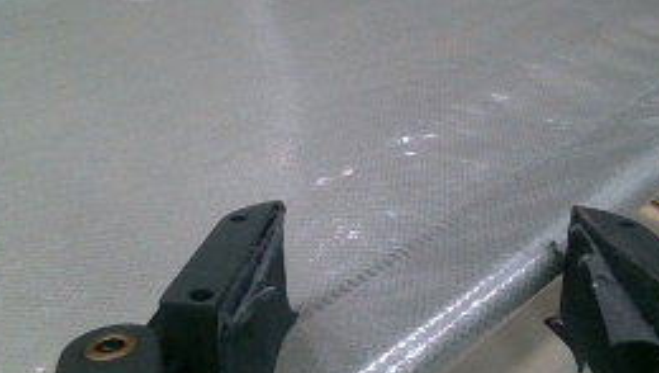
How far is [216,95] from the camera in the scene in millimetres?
252

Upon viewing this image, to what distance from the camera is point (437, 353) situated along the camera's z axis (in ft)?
0.309

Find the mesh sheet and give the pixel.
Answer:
(226, 82)

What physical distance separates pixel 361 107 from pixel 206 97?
0.070 meters

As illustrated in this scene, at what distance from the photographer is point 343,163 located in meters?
0.203

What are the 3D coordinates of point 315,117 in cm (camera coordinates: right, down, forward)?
(-0.5, -2.8, 23.1)

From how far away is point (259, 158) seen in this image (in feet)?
0.697

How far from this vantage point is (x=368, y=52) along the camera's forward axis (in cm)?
27.2

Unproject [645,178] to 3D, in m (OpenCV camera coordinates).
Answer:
(0.092, -0.002, 0.152)

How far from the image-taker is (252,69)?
0.268m

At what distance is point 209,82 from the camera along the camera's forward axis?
262 mm

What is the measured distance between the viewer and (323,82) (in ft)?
0.829
